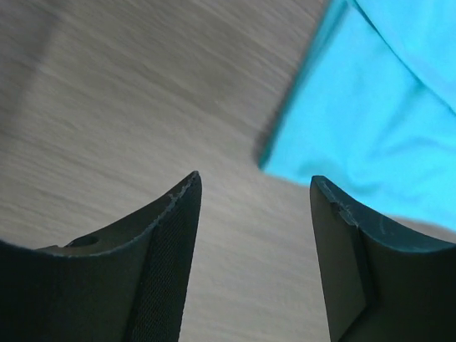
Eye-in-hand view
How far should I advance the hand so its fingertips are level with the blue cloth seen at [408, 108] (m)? The blue cloth seen at [408, 108] is 0.096 m ahead.
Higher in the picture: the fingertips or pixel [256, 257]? The fingertips are higher in the picture.
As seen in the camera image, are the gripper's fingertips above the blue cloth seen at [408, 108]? No.
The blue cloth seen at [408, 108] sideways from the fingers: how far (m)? 0.113 m to the right, approximately.
